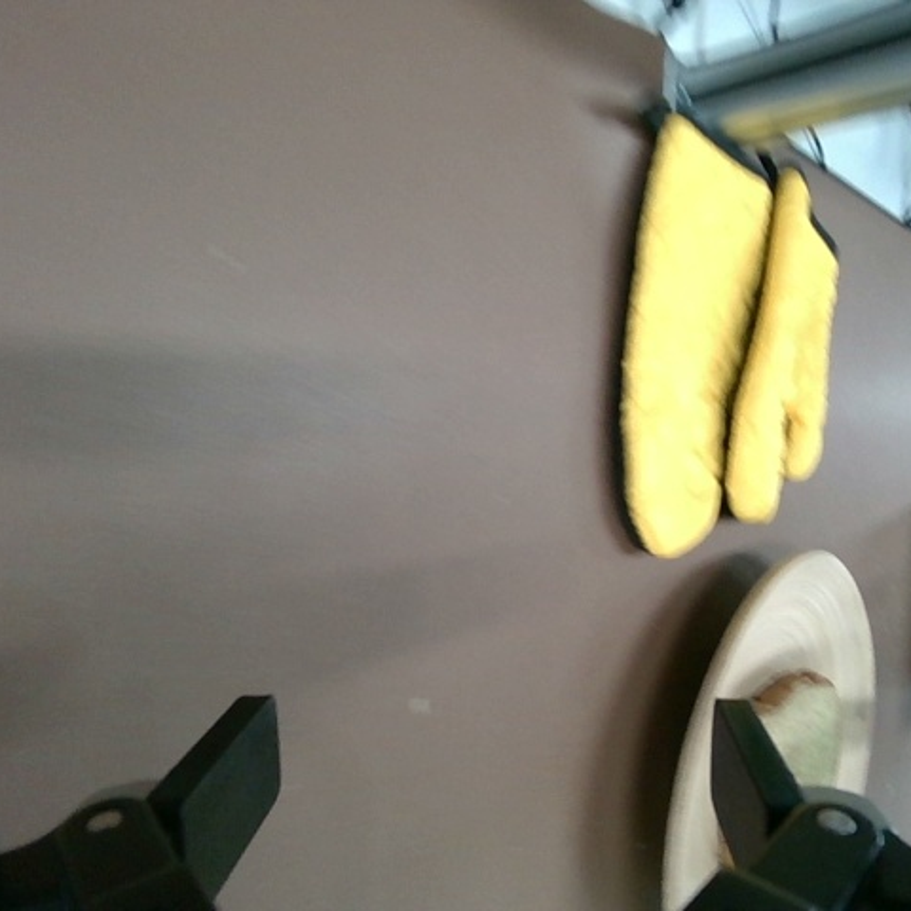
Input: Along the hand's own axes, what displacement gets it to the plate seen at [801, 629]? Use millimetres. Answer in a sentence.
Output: In the end effector's frame, the offset from the fingertips to the plate seen at [801, 629] is 196mm right, 87mm down and 353mm forward.
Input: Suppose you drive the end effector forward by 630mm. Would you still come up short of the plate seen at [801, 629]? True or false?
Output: false
